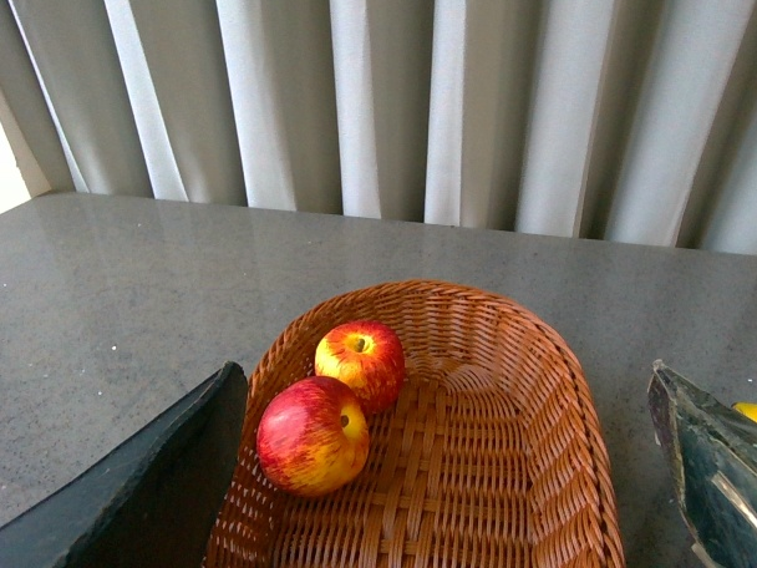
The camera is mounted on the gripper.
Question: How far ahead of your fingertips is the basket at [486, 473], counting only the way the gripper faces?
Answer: 5.9 in

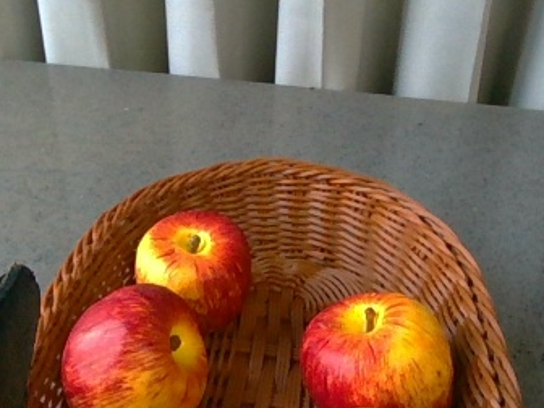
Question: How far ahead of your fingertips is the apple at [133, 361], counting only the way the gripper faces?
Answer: 5.0 in

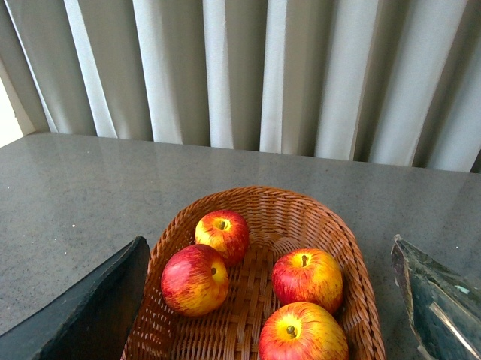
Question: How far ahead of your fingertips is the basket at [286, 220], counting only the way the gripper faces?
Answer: 11.0 in

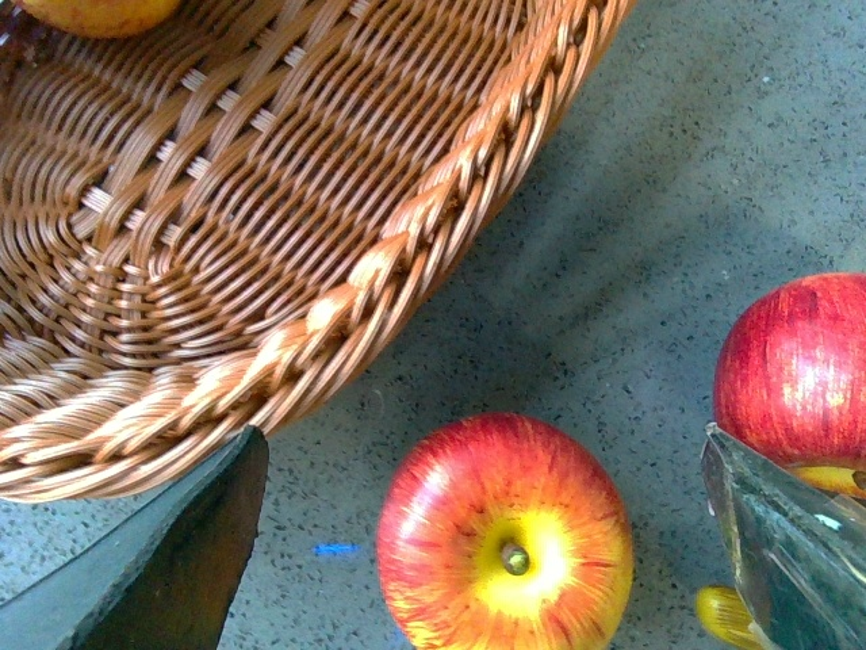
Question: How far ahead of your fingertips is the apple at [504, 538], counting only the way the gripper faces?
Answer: 0.6 in

